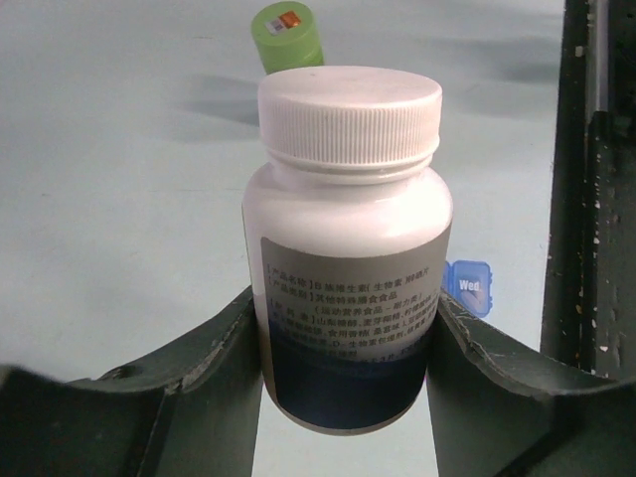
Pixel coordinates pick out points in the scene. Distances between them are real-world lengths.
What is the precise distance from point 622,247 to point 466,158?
5.62 inches

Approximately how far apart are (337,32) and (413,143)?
1.446 feet

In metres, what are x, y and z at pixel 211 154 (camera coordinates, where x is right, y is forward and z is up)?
(-0.102, 0.424, 0.081)

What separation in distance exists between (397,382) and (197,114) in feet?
1.334

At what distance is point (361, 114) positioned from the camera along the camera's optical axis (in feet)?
0.245

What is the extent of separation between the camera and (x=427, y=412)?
0.289 m

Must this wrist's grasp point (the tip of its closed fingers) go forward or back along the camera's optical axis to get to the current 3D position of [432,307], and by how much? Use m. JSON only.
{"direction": "back", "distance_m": 0.045}

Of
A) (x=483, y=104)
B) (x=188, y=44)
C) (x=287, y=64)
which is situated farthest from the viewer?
(x=188, y=44)

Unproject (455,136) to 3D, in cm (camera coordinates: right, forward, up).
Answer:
(12.7, 38.2, 9.3)

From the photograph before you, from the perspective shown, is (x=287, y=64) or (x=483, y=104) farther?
(x=483, y=104)

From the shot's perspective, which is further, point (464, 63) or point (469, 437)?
point (464, 63)

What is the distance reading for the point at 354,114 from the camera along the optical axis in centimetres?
7.5

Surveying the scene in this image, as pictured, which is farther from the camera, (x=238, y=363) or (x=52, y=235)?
(x=52, y=235)

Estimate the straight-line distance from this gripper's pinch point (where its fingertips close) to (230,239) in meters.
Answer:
0.246

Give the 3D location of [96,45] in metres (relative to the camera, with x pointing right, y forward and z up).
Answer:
(-0.263, 0.533, 0.231)

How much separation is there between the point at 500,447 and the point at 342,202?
0.171ft

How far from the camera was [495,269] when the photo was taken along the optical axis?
32.2cm

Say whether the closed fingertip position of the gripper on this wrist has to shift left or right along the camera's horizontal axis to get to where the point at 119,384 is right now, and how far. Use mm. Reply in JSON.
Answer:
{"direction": "left", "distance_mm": 41}

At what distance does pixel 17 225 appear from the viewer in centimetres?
43.1

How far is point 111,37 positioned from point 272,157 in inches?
21.81

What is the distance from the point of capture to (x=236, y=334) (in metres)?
0.101

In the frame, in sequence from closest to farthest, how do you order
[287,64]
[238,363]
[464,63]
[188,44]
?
[238,363], [287,64], [464,63], [188,44]

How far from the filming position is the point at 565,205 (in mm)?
343

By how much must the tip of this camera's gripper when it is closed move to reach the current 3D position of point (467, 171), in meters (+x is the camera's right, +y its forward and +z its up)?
(0.120, 0.216, 0.078)

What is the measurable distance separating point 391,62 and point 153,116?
0.254m

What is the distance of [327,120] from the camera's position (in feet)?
0.250

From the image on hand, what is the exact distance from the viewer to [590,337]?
0.288 metres
